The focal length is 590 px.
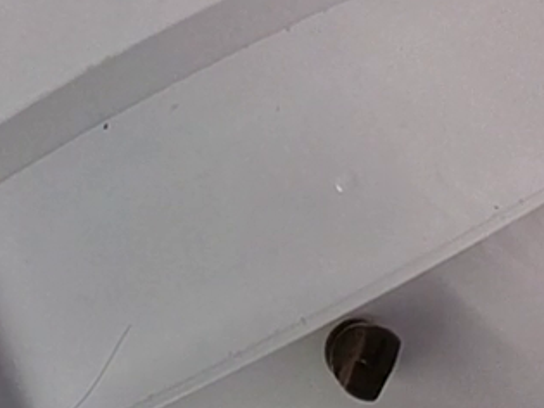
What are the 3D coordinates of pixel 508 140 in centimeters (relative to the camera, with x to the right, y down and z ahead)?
(6.9, -2.0, 16.4)

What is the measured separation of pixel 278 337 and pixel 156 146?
6.4cm

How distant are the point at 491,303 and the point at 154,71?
0.113 metres

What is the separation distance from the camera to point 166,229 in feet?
0.531

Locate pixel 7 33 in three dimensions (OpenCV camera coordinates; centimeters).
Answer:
(-8.5, -5.7, 17.4)

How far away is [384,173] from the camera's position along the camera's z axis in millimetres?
163

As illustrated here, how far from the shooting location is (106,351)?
156 millimetres

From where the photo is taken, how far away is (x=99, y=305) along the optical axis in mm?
159

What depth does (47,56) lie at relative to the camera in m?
0.172

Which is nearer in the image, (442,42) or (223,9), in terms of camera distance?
(223,9)

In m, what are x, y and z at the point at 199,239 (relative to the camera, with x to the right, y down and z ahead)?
(-0.020, 0.010, 0.161)

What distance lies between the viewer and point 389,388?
6.00 inches

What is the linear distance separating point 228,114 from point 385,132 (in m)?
0.045

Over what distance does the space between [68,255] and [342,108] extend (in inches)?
3.50

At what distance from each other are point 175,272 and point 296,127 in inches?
2.08

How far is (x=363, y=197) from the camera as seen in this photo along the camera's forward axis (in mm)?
162

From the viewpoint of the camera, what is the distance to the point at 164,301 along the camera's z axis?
158mm

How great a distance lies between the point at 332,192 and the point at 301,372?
5.0cm

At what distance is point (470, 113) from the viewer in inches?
6.51
